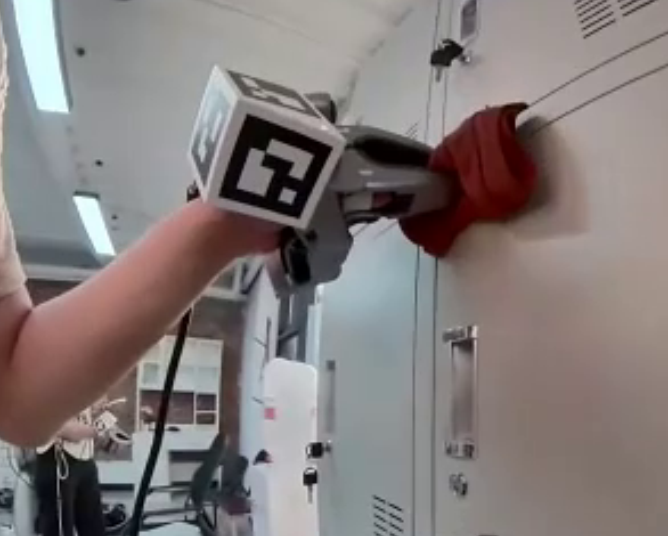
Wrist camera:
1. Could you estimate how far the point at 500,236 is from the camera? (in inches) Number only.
9.7
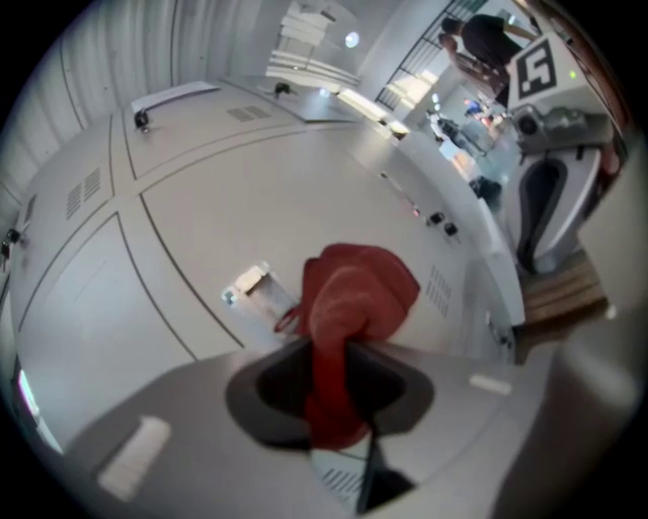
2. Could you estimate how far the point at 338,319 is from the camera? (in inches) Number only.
3.8
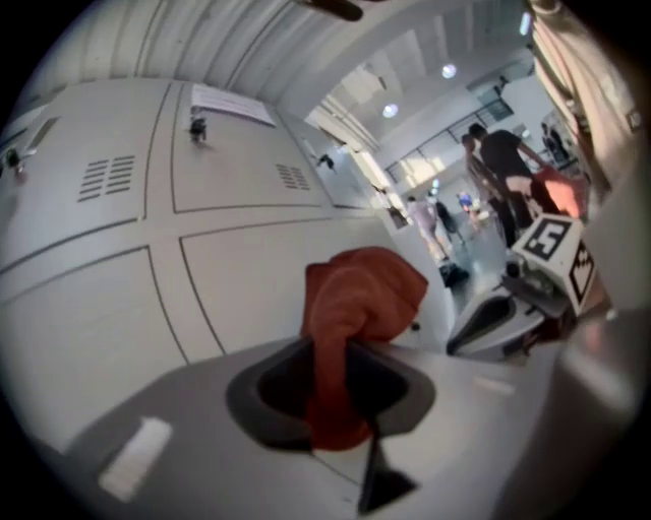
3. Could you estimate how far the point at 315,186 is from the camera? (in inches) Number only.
12.8
